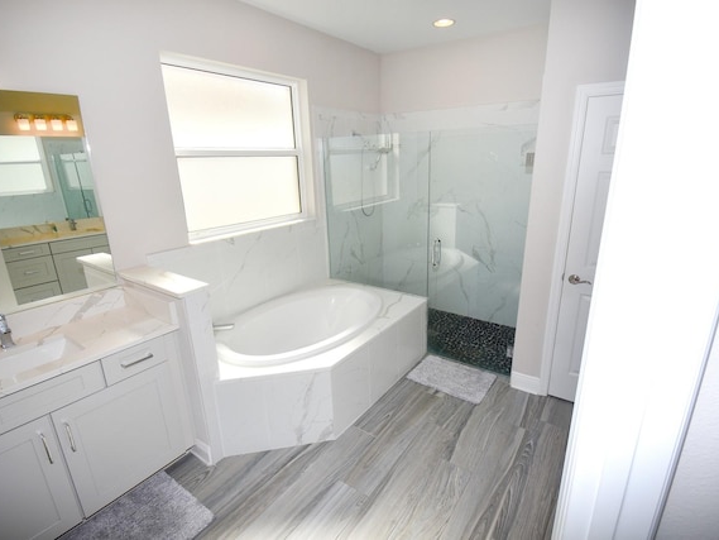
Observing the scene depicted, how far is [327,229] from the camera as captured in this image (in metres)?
3.45

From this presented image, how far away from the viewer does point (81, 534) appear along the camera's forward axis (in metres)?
1.71

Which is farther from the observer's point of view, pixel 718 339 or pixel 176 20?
pixel 176 20

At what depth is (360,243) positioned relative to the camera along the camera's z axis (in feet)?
12.2

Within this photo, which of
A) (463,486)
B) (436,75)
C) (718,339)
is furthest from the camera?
(436,75)

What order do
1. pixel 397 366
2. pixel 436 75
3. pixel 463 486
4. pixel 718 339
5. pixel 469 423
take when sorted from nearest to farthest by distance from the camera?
pixel 718 339 → pixel 463 486 → pixel 469 423 → pixel 397 366 → pixel 436 75

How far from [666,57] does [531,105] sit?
10.1 ft

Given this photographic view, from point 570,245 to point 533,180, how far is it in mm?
462

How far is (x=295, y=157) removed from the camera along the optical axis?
3193mm

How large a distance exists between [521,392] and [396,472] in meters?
1.17

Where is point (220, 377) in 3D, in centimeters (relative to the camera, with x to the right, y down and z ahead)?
(-75, 58, 203)

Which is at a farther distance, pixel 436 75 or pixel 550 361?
pixel 436 75

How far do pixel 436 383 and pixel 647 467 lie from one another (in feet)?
7.67

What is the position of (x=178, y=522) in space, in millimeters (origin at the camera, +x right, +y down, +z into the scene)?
(-847, 1188, 1767)

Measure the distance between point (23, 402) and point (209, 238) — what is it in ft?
4.66

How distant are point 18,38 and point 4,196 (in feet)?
2.32

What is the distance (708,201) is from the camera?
1.32ft

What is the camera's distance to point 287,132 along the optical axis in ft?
10.4

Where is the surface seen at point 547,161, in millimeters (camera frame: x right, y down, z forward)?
(1130, -651, 2211)

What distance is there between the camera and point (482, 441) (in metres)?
2.20

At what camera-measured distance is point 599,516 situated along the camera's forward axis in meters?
0.56

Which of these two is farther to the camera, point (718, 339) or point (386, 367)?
point (386, 367)

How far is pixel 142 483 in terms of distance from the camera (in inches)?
77.0
